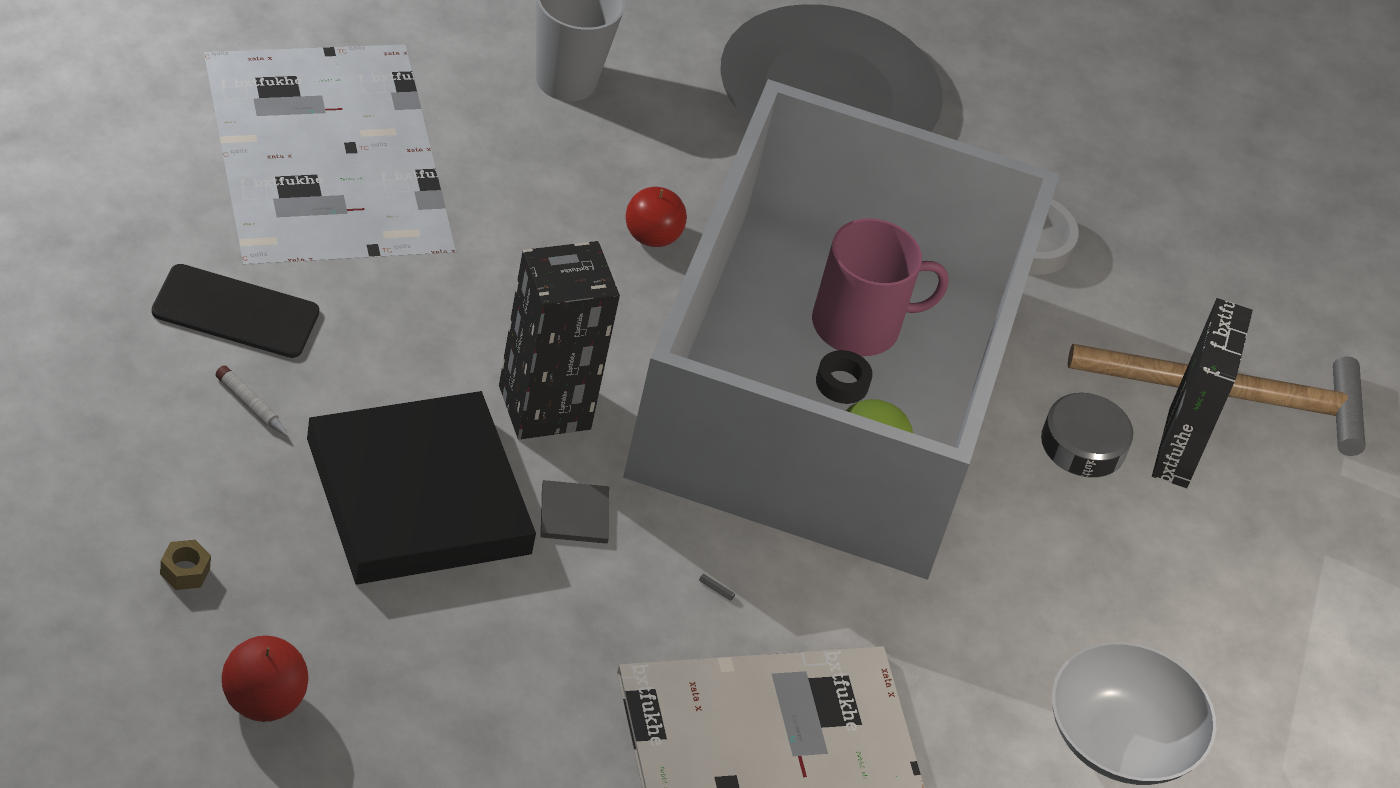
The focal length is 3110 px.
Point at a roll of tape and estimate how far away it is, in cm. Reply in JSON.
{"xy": [846, 365], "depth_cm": 303.8}
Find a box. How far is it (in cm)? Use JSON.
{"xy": [420, 487], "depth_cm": 282.4}
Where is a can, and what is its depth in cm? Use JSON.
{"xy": [1087, 435], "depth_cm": 299.8}
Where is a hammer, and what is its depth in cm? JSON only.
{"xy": [1248, 388], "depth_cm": 309.4}
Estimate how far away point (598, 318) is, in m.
2.820
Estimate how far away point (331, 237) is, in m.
3.052
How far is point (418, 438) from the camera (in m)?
2.862
